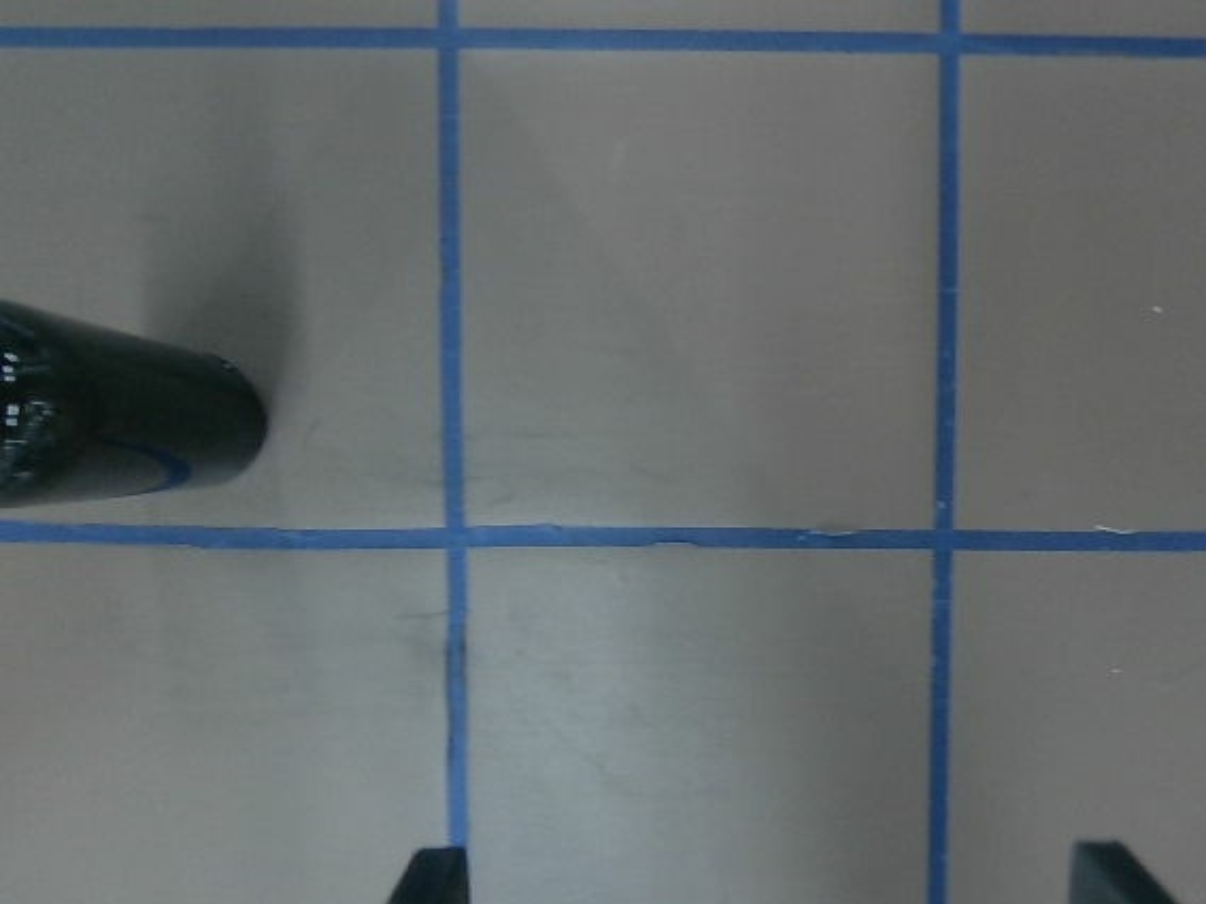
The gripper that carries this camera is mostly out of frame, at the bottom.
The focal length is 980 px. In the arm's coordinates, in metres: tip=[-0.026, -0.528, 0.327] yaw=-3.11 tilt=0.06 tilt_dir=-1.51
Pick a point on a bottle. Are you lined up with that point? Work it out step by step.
Bottle: at (115, 413)
Going straight down, the gripper lands at: (713, 596)
Gap right in the picture ≈ -0.221 m
Gap up in the picture ≈ 0.088 m
Picture right, in the arm's axes = (cos(yaw), sin(yaw)) = (cos(-3.11), sin(-3.11)) = (-1.000, -0.032)
Picture up, in the arm's axes = (-sin(yaw), cos(yaw)) = (0.032, -1.000)
Move = gap right × picture right + gap up × picture up = -0.221 × (-1.000, -0.032) + 0.088 × (0.032, -1.000) = (0.224, -0.081) m
Goal = tip + move = (-0.026, -0.528) + (0.224, -0.081) = (0.198, -0.609) m
Distance to move = √(0.224² + (-0.081)²) = 0.238 m
Lined up (within 0.02 m)? 0.238 ≥ 0.02, so no
